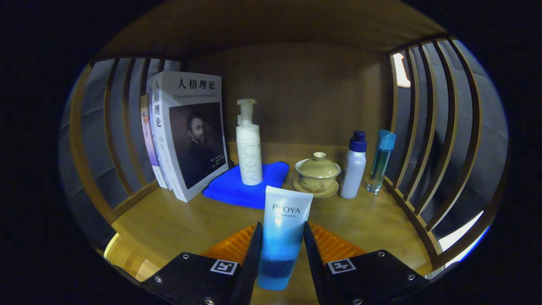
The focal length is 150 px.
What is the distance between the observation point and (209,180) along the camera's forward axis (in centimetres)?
30.9

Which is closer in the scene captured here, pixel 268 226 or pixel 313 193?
pixel 268 226

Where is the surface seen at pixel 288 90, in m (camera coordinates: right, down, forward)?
(0.034, -0.154, 0.309)

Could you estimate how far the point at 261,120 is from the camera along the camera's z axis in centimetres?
34.5

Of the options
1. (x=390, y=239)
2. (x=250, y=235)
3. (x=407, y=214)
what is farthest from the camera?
(x=407, y=214)

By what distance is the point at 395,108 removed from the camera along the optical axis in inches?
9.42

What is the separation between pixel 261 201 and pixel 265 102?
23.5cm

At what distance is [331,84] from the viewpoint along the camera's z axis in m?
0.28

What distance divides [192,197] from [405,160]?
413mm

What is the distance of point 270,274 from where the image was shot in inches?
3.96

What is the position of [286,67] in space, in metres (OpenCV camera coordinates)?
(0.030, -0.212, 0.289)

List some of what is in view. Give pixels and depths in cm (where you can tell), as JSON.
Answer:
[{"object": "wooden countertop", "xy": [173, 228], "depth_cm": 18.2}, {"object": "blue-and-white squeeze tube", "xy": [288, 207], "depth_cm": 12.0}, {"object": "clear blue bottle", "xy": [382, 161]}, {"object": "lidded ceramic cup", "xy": [318, 173], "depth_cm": 23.4}, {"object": "blue cap", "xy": [357, 143], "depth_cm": 21.4}, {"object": "white pump bottle", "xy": [249, 152], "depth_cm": 26.9}]

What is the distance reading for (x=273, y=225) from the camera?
0.387 feet

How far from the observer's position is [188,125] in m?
0.24

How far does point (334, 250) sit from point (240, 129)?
0.781 ft

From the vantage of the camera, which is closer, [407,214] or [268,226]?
[268,226]

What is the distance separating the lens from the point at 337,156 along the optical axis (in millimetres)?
338

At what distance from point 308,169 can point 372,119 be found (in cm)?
21.0
